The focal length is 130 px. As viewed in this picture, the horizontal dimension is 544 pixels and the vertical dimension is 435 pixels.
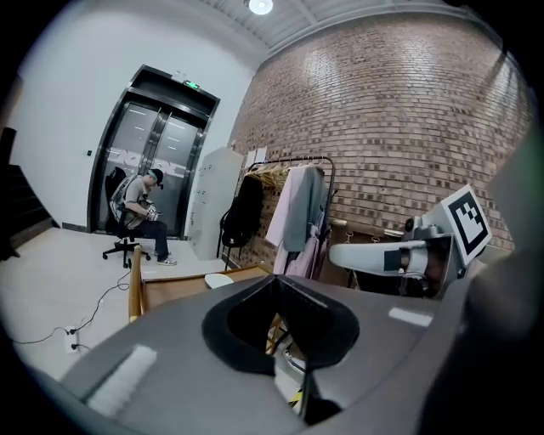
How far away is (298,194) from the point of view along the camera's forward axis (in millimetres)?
735

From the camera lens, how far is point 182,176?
7.777ft

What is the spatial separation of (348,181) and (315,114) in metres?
0.942

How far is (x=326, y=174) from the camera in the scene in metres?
1.105

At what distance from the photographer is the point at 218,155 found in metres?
1.876

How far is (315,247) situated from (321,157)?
0.675 m

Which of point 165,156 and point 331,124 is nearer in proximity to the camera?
point 331,124

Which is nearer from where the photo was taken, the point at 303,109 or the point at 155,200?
the point at 303,109

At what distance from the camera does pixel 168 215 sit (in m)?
2.301

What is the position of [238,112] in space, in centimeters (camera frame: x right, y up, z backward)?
(-86.5, 260.1, -267.7)

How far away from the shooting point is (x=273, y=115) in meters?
1.734

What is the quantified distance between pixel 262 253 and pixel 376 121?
1821mm

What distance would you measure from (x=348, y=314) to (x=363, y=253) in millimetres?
81

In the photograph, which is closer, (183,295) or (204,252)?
(183,295)

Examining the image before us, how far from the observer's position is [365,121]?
0.863 metres

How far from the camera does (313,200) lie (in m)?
0.846

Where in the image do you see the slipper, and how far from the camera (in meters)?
(218,279), 0.526 meters

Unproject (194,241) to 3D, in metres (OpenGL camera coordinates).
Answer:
(-1.416, -0.476, -2.088)
